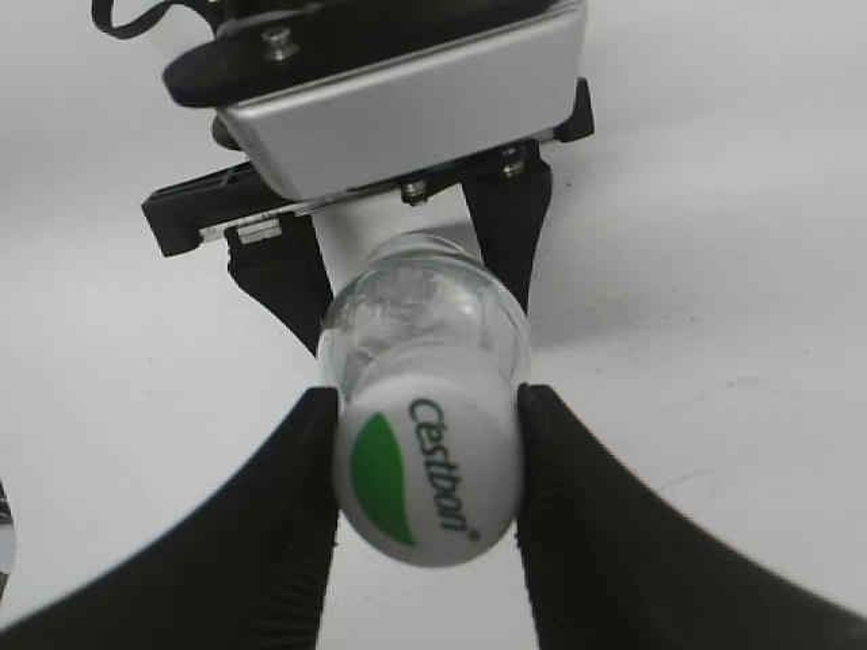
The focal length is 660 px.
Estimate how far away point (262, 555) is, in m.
0.071
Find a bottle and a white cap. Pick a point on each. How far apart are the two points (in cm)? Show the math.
Bottle: at (426, 488), depth ≈ 9.7 cm
White cap: at (428, 452), depth ≈ 9.6 cm
Offset in the image plane ≈ 0.5 cm
Depth offset = 9.7 − 9.6 = 0.1 cm
Distance = √(offset in the image plane² + depth offset²) = √(0.5² + 0.1²) = 0.5 cm
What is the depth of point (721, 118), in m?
0.265
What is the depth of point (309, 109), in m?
0.121
